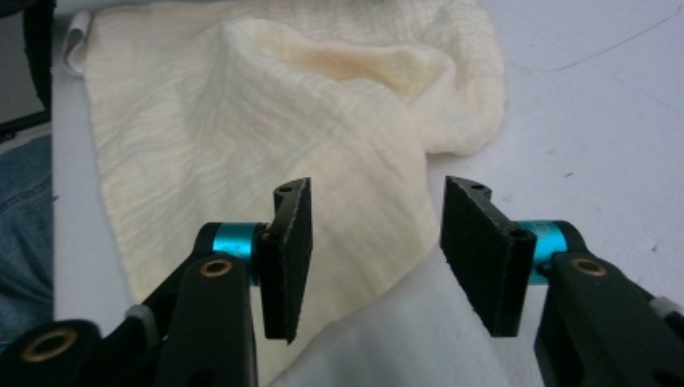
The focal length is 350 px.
Of the spot at pixel [16, 223] and the spot at pixel [100, 281], the more distant from the viewpoint is the spot at pixel [16, 223].
The spot at pixel [657, 205] is more remote from the camera than the spot at pixel [260, 245] by 7 centimeters.
Straight-line distance, the spot at pixel [452, 79] to the spot at pixel [531, 208]: 7 centimeters.
